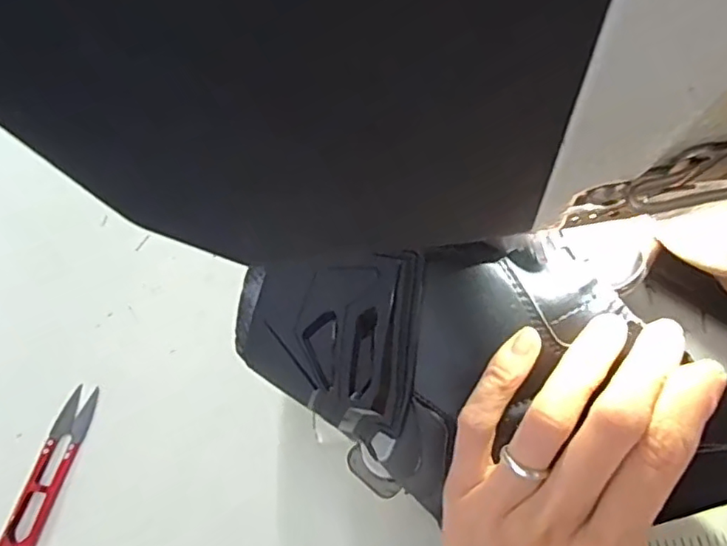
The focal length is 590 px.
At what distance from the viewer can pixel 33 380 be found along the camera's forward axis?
47.2 centimetres

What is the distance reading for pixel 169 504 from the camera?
1.401 ft

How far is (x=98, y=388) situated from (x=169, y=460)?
83mm

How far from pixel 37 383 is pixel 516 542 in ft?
1.317

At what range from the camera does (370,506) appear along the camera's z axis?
1.283ft

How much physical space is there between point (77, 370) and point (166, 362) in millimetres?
68

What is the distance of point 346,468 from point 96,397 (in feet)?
0.682

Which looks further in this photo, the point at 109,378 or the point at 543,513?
the point at 109,378

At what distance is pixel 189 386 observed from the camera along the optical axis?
1.526 ft

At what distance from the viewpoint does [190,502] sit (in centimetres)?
42.7

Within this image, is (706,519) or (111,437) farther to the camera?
(111,437)

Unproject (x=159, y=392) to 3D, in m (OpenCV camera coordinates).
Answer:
(-0.157, 0.093, 0.464)

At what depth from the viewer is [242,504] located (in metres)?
0.418

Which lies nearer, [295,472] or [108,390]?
[295,472]

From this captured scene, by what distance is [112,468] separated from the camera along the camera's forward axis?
43.9 centimetres

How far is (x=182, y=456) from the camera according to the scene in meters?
0.445

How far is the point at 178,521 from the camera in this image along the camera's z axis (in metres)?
0.420

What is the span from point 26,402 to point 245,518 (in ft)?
0.646

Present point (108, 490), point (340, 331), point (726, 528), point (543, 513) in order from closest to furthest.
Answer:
point (543, 513)
point (340, 331)
point (726, 528)
point (108, 490)

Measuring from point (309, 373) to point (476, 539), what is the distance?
10.5cm

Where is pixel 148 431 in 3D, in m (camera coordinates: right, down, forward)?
(-0.161, 0.119, 0.452)

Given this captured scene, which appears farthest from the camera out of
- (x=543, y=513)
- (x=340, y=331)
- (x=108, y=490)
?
(x=108, y=490)

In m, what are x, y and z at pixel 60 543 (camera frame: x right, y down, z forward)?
(-0.209, 0.187, 0.421)
